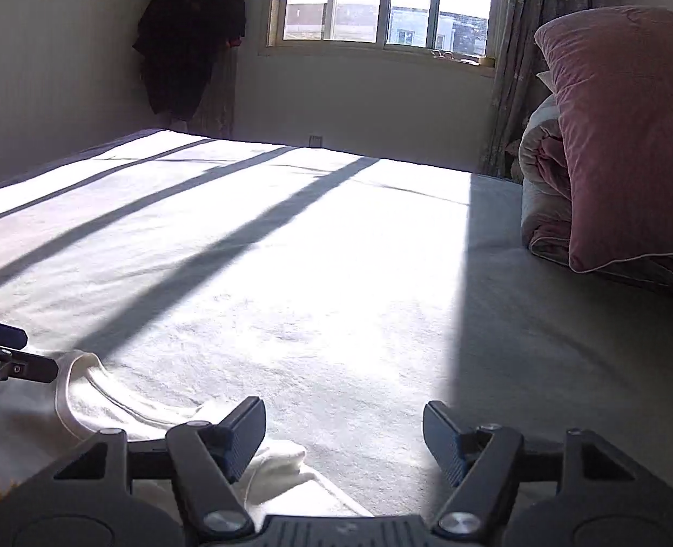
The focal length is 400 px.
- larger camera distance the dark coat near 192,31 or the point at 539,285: dark coat near 192,31
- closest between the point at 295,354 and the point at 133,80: point at 295,354
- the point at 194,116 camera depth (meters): 2.203
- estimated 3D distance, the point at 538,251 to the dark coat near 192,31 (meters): 2.152
